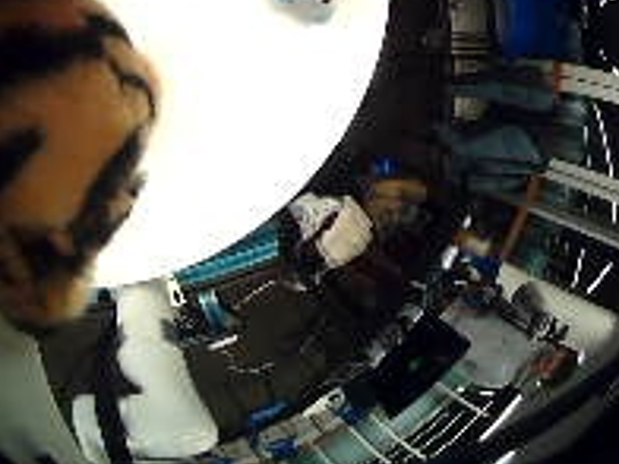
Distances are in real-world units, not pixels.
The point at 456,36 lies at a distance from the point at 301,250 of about 7.1 feet.
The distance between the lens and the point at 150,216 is 1.0 feet.
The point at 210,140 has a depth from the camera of 0.9 feet.
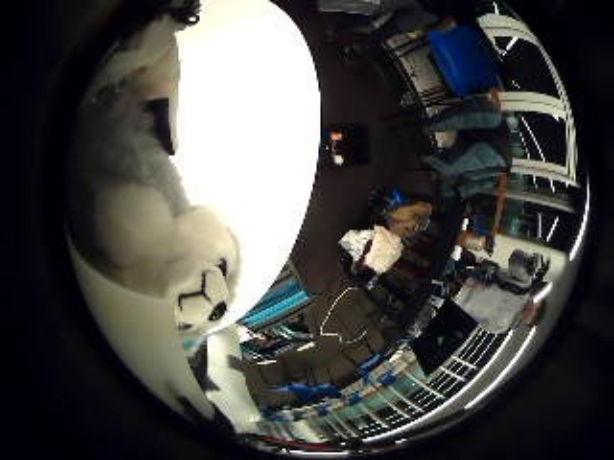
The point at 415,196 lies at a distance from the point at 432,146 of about 4.5 feet.
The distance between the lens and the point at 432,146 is 5.5 feet.
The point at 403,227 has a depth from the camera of 2.9 feet.
